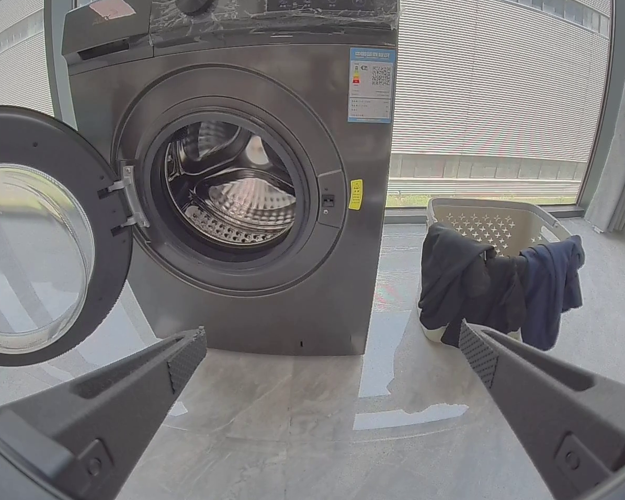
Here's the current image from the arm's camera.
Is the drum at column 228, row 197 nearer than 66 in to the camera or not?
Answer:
yep
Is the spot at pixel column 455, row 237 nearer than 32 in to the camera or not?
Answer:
yep
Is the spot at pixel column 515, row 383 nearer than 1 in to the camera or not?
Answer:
nope
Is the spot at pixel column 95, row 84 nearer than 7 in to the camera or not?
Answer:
nope
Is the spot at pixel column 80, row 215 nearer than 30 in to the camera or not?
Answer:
yep
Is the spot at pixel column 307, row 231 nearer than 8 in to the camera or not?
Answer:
nope
